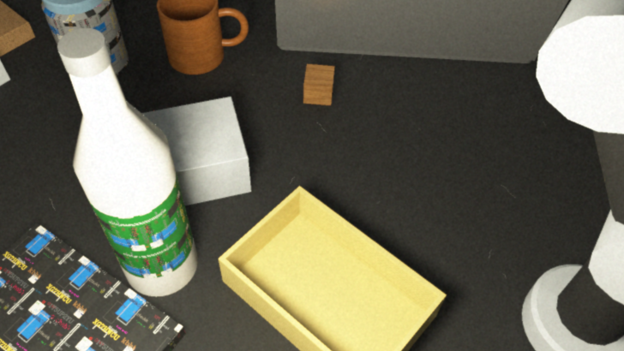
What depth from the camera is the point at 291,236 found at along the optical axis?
64.2 cm

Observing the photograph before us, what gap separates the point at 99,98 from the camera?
40.1 cm

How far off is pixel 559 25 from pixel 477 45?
0.466 m

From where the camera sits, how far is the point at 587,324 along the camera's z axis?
52.9cm

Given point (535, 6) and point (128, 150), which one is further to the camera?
point (535, 6)

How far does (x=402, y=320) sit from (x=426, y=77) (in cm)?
35.1

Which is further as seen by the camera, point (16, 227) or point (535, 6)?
point (535, 6)

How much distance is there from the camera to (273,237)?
0.639 metres

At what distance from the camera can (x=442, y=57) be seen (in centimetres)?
81.6

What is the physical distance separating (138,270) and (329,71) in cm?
34.9

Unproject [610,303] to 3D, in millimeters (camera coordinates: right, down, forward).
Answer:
(243, 104, 492)

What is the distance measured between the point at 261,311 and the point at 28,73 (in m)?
0.475

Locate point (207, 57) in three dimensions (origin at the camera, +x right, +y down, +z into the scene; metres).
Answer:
(-0.139, -0.156, 0.774)

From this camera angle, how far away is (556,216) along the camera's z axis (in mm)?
671

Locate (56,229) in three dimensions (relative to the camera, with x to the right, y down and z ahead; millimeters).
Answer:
(-280, 60, 641)

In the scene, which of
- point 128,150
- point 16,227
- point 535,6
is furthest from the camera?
point 535,6

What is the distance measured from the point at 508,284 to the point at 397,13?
354 mm

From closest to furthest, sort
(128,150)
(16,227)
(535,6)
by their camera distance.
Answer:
(128,150), (16,227), (535,6)

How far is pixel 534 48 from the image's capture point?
2.586 feet

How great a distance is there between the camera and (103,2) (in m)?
0.703

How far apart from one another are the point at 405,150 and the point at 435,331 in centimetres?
22.8

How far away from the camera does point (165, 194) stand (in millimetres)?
487
